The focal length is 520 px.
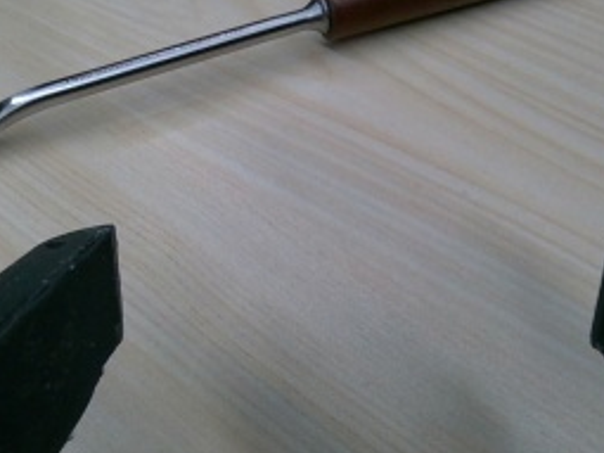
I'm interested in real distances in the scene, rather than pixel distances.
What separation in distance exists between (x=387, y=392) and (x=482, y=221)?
0.056 meters

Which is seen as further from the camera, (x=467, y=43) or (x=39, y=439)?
(x=467, y=43)

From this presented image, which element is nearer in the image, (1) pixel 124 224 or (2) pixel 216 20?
(1) pixel 124 224

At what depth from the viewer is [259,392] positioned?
12.4 cm

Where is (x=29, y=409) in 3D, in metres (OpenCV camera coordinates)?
(-0.034, 0.022, 0.064)

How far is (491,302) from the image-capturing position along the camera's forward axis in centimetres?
13.5

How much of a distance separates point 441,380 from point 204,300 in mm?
63

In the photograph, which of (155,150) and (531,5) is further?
(531,5)

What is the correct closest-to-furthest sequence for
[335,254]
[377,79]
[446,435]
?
[446,435], [335,254], [377,79]

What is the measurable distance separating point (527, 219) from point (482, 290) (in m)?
0.028

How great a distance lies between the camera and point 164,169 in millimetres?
155

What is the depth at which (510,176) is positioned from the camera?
0.155m

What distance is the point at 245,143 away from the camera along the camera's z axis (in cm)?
16.0

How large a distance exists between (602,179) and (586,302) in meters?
0.042

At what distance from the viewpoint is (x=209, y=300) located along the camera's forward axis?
13.5cm

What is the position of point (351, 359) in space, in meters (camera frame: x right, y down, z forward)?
(0.012, 0.033, 0.128)

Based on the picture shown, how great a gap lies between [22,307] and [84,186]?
9.6 centimetres

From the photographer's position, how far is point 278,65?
0.176m

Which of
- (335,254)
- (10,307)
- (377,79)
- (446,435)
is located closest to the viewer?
(10,307)

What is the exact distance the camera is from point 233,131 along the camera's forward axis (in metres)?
0.162

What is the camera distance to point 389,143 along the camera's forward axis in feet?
0.526

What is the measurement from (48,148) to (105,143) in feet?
0.057

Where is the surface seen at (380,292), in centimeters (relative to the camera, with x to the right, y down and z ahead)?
(2.1, 1.7, 13.6)
